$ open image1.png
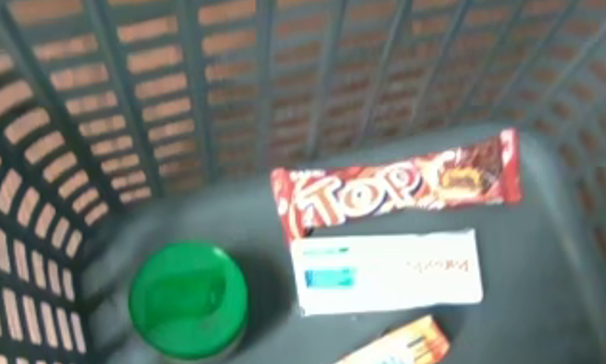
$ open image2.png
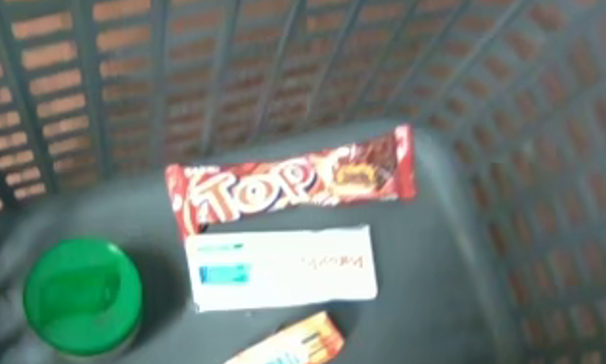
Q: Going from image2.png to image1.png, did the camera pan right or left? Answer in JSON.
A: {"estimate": "left"}
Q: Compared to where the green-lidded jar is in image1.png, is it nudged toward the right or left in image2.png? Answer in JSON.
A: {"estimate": "left"}
